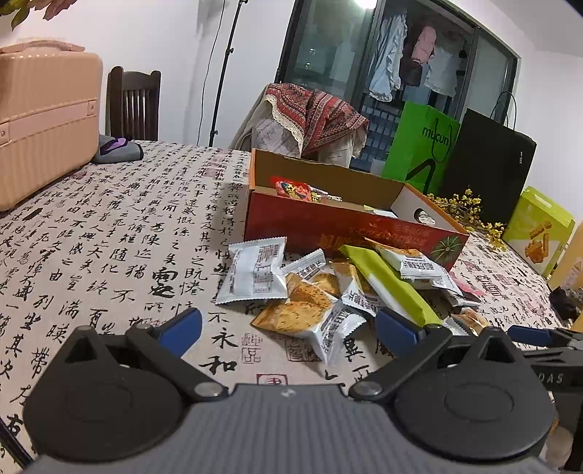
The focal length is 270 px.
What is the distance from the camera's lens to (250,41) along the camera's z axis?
4.825 ft

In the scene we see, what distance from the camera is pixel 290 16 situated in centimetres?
145.2

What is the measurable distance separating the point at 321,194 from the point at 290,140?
77.4 centimetres

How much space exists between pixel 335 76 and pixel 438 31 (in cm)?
149.5

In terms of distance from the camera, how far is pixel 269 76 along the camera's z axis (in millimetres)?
1649

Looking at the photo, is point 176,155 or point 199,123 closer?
point 176,155

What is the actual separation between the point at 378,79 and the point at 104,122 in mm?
2439

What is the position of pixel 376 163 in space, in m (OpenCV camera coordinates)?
(1.097, -0.996, 3.232)

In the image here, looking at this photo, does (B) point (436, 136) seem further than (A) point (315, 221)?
Yes

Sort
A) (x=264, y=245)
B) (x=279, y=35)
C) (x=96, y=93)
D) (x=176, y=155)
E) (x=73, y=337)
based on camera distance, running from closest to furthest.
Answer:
(x=73, y=337) < (x=264, y=245) < (x=96, y=93) < (x=176, y=155) < (x=279, y=35)

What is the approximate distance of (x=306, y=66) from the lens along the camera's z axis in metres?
1.935

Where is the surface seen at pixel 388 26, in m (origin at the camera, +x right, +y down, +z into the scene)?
(0.971, -2.119, 1.920)

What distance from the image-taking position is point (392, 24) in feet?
6.272

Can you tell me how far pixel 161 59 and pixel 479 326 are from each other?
4.864ft

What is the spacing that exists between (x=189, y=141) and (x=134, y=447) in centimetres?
199.8

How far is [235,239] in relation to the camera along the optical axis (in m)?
0.329

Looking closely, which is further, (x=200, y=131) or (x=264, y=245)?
(x=200, y=131)

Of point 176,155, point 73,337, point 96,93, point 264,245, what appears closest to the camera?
point 73,337

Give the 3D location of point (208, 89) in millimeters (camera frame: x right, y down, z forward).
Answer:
(-552, -1036, 1591)

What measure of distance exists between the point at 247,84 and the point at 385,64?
4.837 ft

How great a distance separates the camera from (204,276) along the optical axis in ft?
0.843

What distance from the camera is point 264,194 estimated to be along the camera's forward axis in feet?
0.928

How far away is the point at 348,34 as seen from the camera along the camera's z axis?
1797 mm
